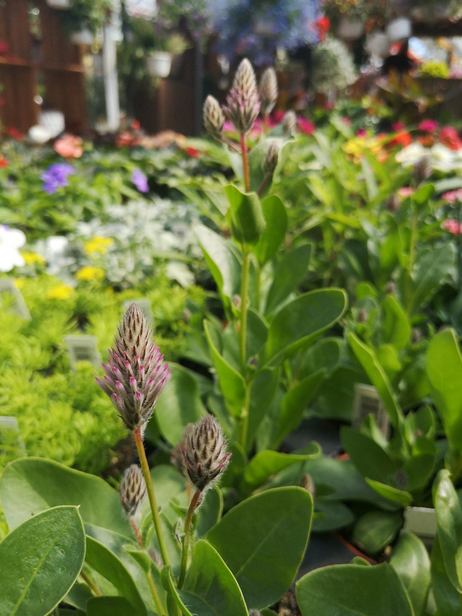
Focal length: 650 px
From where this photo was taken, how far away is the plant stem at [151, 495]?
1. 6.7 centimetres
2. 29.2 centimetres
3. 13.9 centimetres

2.

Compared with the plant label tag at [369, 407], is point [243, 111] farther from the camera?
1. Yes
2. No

2.

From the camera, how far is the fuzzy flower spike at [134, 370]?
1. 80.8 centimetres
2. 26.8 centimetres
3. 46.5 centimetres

2.

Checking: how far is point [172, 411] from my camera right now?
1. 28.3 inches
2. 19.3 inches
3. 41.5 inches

2.

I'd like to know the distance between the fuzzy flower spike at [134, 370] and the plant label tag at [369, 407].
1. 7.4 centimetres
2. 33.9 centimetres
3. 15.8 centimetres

2.

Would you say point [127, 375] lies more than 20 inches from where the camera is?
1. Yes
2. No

2.

